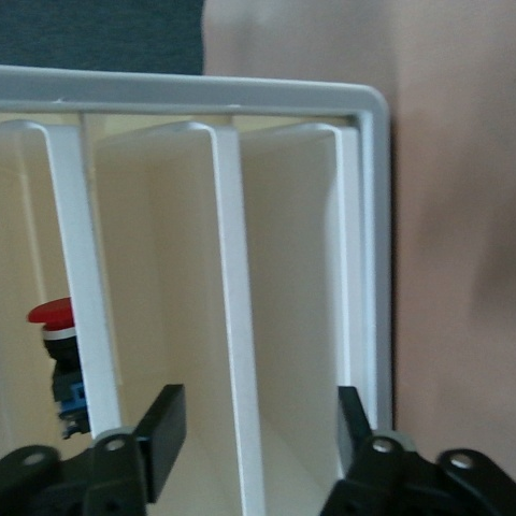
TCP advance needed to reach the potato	Can't see any potato.
